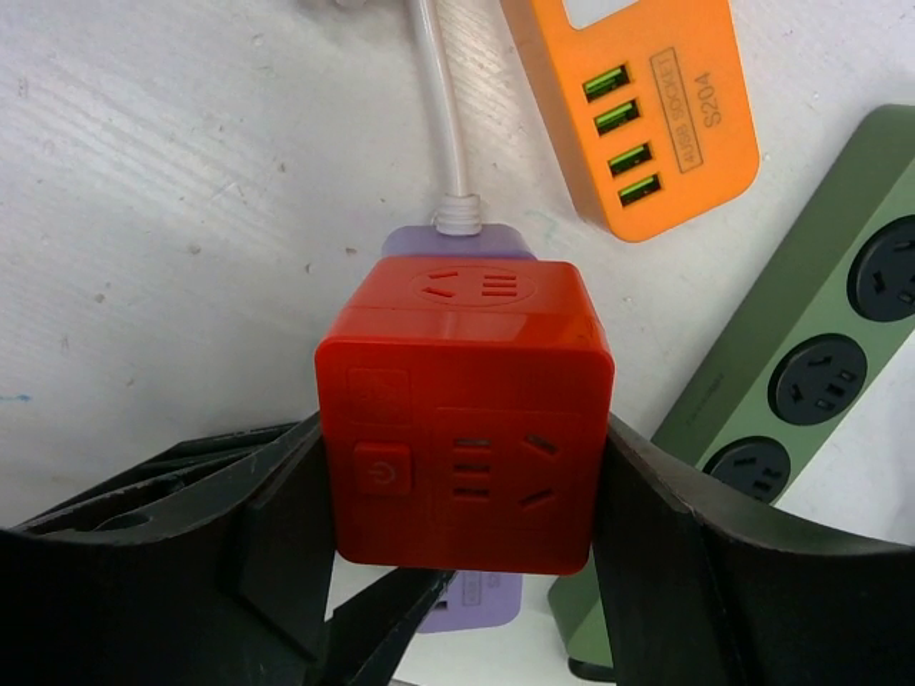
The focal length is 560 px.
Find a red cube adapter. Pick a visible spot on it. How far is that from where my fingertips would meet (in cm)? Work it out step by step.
Where the fingertips would meet: pixel (463, 419), depth ≈ 14.9 cm
Red cube adapter: pixel (465, 368), depth ≈ 10.9 cm
Forward = object depth - fingertip depth = 10.9 - 14.9 = -4.0 cm
Right of the fingertips ≈ 0.1 cm
Down from the fingertips ≈ -1.5 cm
Total distance = √(forward² + right² + down²) = √((-4.0)² + 0.1² + (-1.5)²) = 4.3 cm
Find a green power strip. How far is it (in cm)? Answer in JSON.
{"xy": [824, 317], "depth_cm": 19.1}
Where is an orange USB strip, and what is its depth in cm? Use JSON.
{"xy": [639, 92], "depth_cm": 15.0}
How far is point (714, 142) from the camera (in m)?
0.158
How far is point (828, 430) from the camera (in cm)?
21.2
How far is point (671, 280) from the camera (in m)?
0.208
